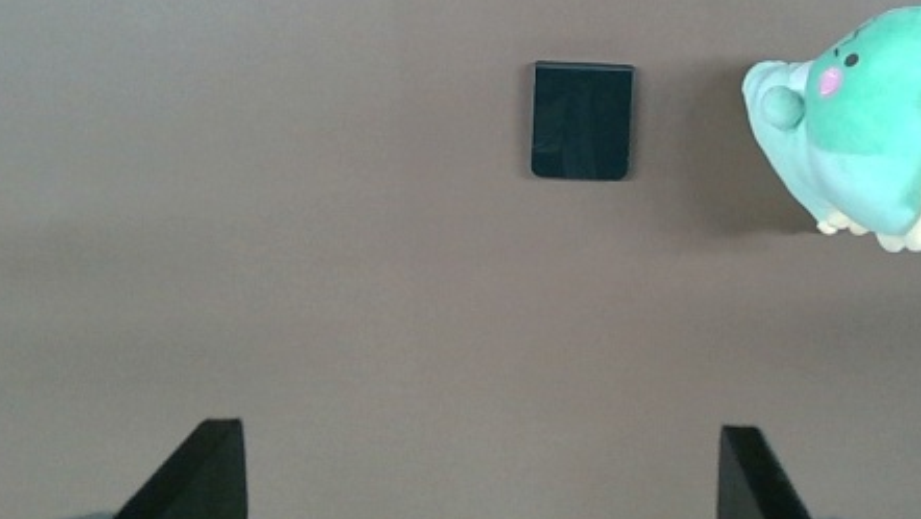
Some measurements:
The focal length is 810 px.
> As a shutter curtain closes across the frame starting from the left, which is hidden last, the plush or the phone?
the plush
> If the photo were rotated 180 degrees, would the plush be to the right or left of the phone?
left
